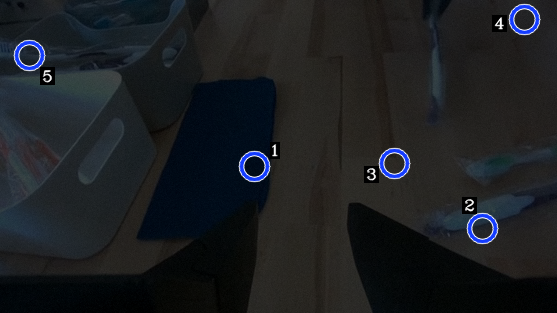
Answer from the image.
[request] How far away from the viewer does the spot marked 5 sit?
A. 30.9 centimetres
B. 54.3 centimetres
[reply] A. 30.9 centimetres
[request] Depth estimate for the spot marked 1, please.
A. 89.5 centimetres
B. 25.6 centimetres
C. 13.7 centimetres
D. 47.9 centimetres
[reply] B. 25.6 centimetres
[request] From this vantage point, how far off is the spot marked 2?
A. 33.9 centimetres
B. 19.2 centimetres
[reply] B. 19.2 centimetres
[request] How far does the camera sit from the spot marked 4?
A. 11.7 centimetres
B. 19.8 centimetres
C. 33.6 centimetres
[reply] C. 33.6 centimetres
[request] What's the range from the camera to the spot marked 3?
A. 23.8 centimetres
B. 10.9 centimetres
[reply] A. 23.8 centimetres
